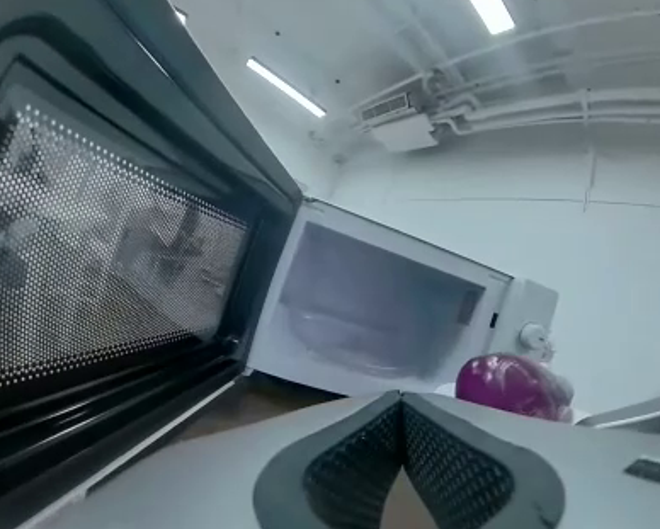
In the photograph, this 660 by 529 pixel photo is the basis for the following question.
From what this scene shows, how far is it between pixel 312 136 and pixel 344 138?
0.637 meters

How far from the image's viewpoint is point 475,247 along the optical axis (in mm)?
2110

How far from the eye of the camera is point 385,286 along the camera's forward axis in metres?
0.579

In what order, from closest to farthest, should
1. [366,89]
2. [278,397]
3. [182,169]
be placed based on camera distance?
[182,169] → [278,397] → [366,89]

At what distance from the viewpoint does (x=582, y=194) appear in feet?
4.555

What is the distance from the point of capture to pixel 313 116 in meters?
3.902

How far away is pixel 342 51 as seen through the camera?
2686mm

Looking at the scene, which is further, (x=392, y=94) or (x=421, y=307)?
(x=392, y=94)

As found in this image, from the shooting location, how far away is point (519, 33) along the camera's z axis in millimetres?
1177

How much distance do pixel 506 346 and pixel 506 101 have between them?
9.845ft

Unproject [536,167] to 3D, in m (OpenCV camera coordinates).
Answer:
(1.880, -0.946, 1.801)

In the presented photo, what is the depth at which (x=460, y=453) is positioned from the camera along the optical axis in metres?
0.059

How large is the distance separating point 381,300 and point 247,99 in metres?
4.468

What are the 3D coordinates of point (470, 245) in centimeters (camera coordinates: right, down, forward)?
(130.5, -18.0, 216.3)

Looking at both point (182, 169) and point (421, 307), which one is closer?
point (182, 169)

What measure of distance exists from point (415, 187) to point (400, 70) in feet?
4.856

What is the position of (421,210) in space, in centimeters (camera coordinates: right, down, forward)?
(104.8, -65.3, 285.4)

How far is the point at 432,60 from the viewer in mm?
2163

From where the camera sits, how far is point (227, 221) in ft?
0.730

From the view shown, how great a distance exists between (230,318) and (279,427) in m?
0.221

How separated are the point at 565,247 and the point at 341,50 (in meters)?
3.316

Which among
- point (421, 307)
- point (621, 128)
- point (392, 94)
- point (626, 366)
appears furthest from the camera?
point (392, 94)

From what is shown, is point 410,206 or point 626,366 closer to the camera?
point 626,366
